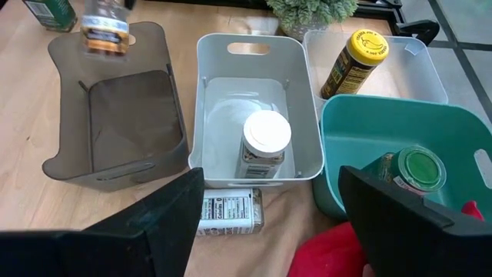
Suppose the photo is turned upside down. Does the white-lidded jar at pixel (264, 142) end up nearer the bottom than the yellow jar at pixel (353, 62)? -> No
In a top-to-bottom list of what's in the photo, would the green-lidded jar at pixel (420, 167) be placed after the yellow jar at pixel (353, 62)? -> Yes
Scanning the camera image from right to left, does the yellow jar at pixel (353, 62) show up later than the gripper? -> No
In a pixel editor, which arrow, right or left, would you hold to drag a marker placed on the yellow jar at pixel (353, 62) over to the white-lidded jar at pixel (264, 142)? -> Left
